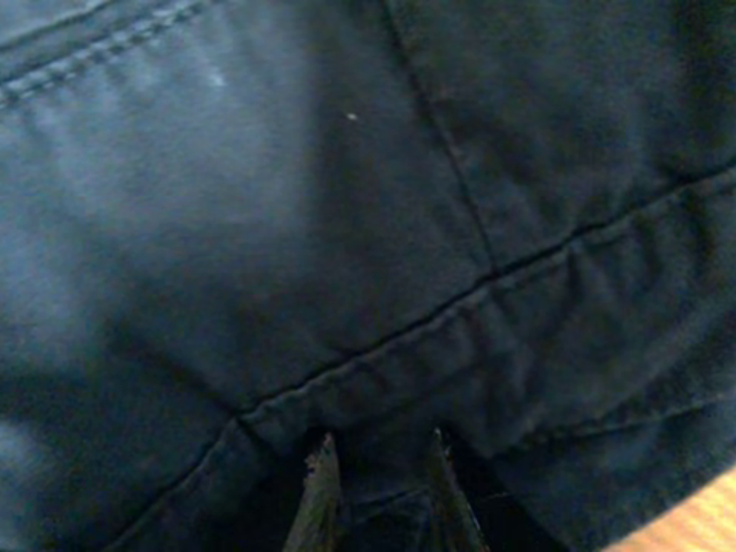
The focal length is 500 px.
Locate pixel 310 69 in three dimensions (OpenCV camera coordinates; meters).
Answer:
(-0.011, -0.041, 0.099)

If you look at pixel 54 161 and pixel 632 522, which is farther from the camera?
pixel 632 522

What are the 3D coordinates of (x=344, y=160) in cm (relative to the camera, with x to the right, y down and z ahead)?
(-0.5, -2.4, 10.2)

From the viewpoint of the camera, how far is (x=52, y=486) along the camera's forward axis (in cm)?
10.0

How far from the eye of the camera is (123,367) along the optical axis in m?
0.102

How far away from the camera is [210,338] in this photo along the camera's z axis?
0.341 feet

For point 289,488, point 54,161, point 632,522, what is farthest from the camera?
point 632,522

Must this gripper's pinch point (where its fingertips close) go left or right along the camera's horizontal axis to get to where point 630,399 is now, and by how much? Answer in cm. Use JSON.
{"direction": "right", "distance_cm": 6.2}

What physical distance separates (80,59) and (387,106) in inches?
2.32

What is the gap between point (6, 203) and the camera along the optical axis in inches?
3.76

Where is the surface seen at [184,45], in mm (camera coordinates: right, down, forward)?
(-35, -45, 97)

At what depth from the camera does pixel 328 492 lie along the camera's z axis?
9.3 centimetres

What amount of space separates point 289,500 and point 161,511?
0.049 meters

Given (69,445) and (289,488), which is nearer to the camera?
(289,488)

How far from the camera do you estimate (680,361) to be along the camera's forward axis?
11.9 cm

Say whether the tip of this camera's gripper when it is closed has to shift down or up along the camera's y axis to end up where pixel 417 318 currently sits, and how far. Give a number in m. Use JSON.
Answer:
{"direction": "up", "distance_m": 0.025}

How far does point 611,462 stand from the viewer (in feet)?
0.393

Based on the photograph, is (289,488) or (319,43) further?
(319,43)

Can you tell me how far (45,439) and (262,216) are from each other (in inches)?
2.42

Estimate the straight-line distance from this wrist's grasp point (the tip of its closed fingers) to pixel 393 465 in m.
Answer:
0.018

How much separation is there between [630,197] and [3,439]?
14.0 centimetres

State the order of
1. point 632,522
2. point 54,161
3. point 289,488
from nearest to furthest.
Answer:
1. point 289,488
2. point 54,161
3. point 632,522

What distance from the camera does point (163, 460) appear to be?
10.5 centimetres

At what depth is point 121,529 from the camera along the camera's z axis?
103 mm

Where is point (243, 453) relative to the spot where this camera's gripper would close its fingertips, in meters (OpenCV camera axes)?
(-0.029, 0.004, 0.012)

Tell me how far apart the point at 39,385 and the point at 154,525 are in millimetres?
37

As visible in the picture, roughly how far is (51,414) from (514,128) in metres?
0.111
